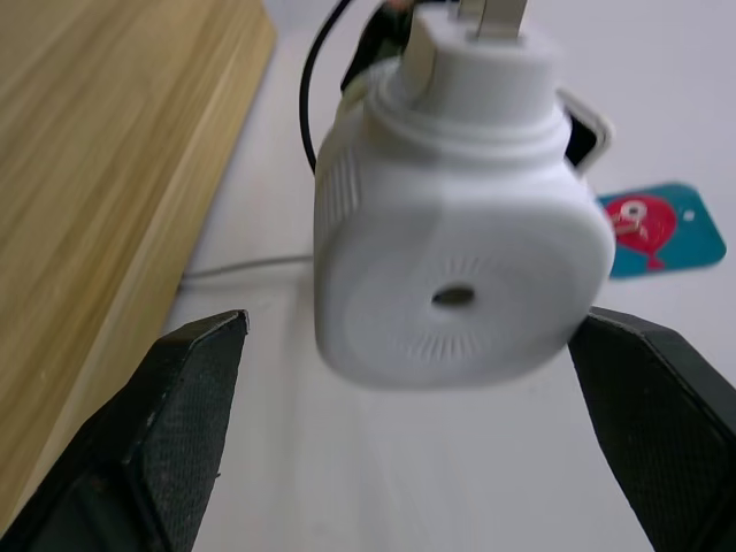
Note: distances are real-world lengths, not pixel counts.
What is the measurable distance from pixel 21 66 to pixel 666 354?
16.17 inches

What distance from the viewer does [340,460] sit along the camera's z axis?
0.324 m

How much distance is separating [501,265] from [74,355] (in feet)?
1.152

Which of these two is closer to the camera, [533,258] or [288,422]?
[533,258]

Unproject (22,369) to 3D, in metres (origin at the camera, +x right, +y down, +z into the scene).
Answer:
(-0.226, 0.063, 0.292)

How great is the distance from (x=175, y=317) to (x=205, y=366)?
1.358ft

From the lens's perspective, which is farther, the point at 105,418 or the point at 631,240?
the point at 631,240

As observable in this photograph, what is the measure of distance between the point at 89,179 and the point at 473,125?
37.9 centimetres

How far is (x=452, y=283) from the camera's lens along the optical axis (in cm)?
7.9

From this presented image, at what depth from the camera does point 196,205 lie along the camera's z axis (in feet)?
1.566

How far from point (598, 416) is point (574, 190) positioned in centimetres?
4.3

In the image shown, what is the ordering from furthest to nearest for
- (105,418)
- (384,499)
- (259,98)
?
1. (259,98)
2. (384,499)
3. (105,418)

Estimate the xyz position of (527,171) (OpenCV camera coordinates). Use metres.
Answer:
(0.024, -0.016, 0.068)

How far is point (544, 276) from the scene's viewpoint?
80 millimetres

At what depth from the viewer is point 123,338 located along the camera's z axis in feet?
1.214

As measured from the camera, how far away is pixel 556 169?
0.070 metres

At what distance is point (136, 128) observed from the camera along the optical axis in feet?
1.334

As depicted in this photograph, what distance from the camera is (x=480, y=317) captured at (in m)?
0.086

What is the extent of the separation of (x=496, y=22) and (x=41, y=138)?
364mm

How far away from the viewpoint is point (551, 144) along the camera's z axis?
0.069 metres

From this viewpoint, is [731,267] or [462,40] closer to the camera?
[462,40]

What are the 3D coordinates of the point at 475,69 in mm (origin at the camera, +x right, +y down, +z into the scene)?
(15, -28, 61)

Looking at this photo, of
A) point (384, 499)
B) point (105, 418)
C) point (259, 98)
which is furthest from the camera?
point (259, 98)
